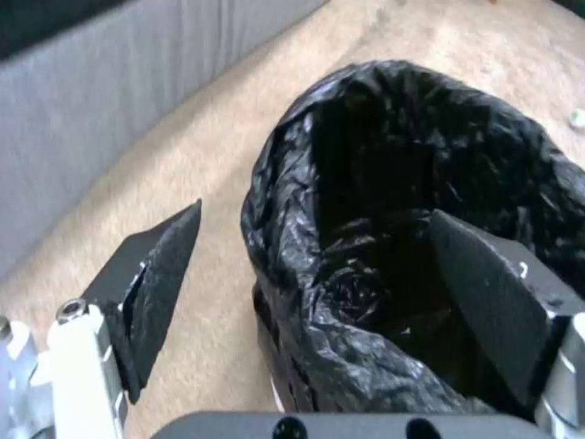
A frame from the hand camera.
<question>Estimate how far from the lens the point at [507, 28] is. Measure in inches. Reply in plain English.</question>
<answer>Measured from the camera, the point at [507, 28] is 41.8 inches away.</answer>
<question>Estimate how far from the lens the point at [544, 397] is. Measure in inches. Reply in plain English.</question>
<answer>Measured from the camera, the point at [544, 397] is 2.4 inches away.</answer>
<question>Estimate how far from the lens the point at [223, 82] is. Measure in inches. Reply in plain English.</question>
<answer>Measured from the camera, the point at [223, 82] is 24.7 inches away.</answer>
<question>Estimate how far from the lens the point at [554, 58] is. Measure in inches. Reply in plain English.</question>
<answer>Measured from the camera, the point at [554, 58] is 40.5 inches away.</answer>
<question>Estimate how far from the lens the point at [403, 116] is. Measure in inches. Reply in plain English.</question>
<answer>Measured from the camera, the point at [403, 116] is 11.2 inches away.</answer>
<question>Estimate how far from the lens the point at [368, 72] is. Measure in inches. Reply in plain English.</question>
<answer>Measured from the camera, the point at [368, 72] is 10.1 inches away.</answer>
